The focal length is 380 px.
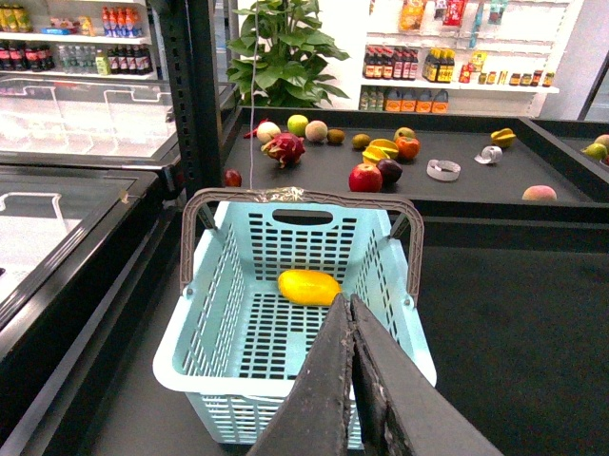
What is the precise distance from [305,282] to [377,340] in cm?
63.0

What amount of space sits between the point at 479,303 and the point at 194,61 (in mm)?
747

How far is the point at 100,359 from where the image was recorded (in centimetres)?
54.8

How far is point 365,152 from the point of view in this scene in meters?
1.31

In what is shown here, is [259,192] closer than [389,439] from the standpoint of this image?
No

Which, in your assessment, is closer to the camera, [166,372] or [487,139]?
[166,372]

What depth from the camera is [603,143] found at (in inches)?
56.81

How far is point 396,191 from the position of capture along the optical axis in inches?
46.05

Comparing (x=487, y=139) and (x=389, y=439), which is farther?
(x=487, y=139)

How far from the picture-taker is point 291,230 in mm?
710

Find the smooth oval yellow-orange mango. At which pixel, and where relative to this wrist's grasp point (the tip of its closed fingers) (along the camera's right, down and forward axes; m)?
(308, 287), offset (-0.002, 0.081, 0.600)

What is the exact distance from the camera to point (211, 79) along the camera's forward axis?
0.78m

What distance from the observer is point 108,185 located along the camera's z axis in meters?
0.80

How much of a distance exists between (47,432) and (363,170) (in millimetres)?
916

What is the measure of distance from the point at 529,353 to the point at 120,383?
678 millimetres

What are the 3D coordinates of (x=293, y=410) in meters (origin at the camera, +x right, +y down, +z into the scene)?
(-0.002, 0.029, 0.063)

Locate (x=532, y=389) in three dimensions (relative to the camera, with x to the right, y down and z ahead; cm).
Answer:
(36.3, 25.0, 59.9)

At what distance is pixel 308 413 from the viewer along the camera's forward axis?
0.06m
